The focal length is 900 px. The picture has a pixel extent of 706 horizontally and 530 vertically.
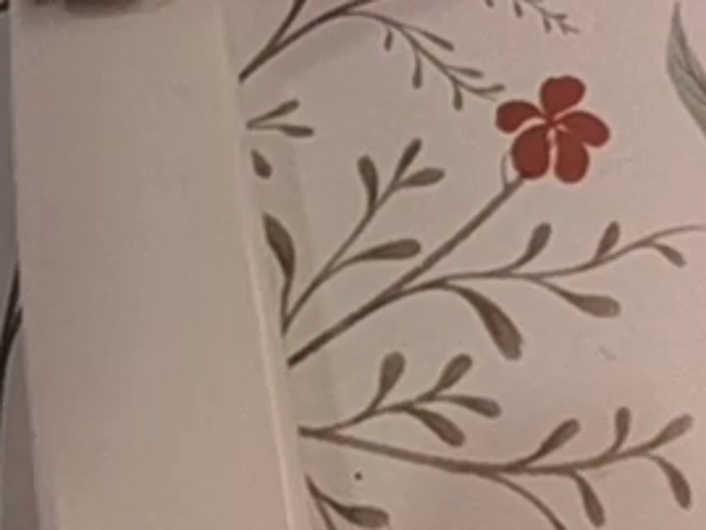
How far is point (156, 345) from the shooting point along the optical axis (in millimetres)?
94

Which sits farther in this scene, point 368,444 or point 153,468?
point 368,444

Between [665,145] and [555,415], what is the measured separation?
46 mm

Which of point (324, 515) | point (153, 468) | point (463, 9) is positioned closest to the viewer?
point (153, 468)

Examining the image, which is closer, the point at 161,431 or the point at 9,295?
the point at 161,431

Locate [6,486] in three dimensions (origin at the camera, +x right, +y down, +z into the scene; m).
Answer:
(-0.047, 0.032, 0.115)

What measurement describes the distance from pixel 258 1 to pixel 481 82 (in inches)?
1.54

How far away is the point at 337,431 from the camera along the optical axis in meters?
0.119

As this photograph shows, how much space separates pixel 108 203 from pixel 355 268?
1.59 inches

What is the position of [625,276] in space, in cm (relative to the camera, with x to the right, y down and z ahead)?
(4.0, 0.2, 12.7)

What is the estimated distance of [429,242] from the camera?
5.06 inches

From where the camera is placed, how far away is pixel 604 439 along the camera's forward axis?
119mm

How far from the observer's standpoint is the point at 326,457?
4.64 inches

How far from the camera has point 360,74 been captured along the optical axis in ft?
0.453

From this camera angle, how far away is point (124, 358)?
0.093m

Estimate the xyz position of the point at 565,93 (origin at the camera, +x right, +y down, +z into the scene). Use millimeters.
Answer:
(34, -26, 137)

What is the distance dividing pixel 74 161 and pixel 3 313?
0.036 meters

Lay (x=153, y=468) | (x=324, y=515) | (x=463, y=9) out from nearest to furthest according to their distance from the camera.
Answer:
(x=153, y=468)
(x=324, y=515)
(x=463, y=9)

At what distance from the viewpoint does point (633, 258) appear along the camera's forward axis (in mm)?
128

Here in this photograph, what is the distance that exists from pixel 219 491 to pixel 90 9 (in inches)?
2.38

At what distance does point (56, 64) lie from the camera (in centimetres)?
10.3

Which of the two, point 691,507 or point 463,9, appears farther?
point 463,9

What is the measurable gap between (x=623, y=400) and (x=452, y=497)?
2.7 centimetres
